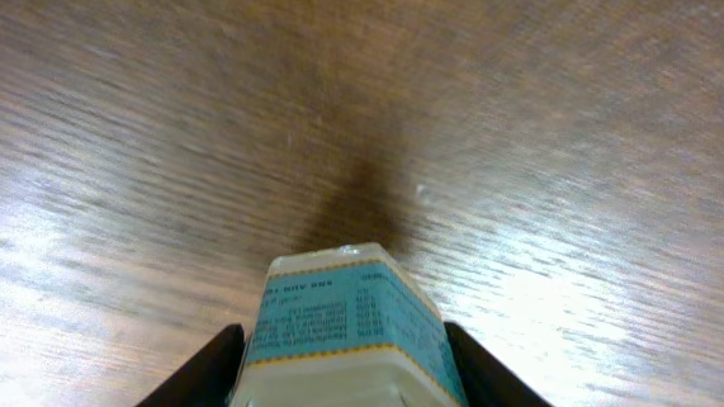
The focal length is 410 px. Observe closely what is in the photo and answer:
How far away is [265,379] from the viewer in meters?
0.065

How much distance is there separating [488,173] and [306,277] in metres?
0.048

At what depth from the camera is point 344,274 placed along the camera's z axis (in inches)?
3.17

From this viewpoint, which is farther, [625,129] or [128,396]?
[128,396]

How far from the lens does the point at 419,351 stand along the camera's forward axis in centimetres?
7.1

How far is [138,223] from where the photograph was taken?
0.099 meters

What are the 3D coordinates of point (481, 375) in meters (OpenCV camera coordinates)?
(0.020, 0.029, 0.069)

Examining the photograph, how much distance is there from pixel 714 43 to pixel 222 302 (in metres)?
0.128

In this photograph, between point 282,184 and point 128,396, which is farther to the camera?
point 128,396

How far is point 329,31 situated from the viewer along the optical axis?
8.0 cm

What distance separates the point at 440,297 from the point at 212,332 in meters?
0.065

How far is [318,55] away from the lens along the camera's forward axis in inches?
3.25

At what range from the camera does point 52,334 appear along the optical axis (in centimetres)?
11.5

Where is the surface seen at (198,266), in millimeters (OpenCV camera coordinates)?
(-43, 17, 106)

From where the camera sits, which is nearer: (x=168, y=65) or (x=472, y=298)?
(x=168, y=65)

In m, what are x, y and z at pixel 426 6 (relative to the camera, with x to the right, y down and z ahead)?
(0.012, -0.038, 0.080)

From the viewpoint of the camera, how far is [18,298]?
0.108 m

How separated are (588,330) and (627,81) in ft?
0.238

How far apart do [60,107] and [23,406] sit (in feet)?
0.353

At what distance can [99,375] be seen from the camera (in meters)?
0.123
